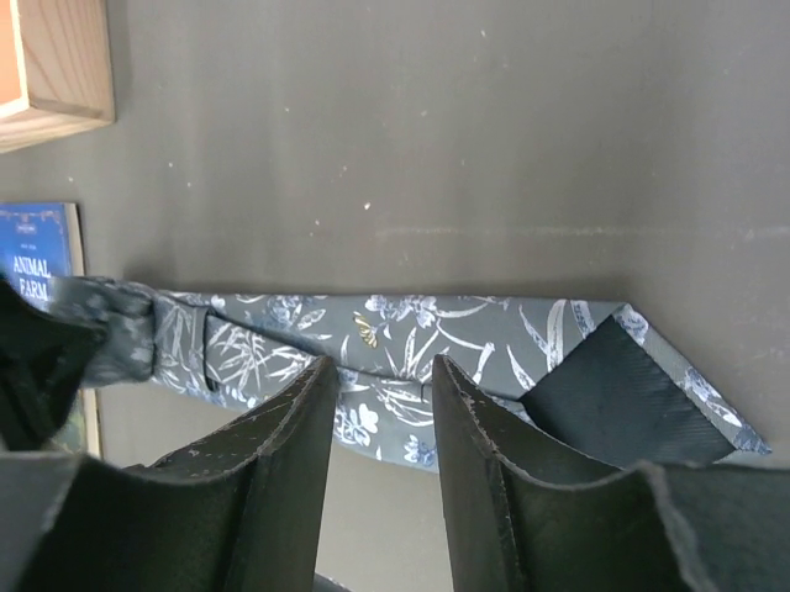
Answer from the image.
Relative to the jaws, the side-to-side position of the blue book at (40, 233) is 27.4 cm to the left.
The blue book at (40, 233) lies at roughly 37.5 cm from the camera.
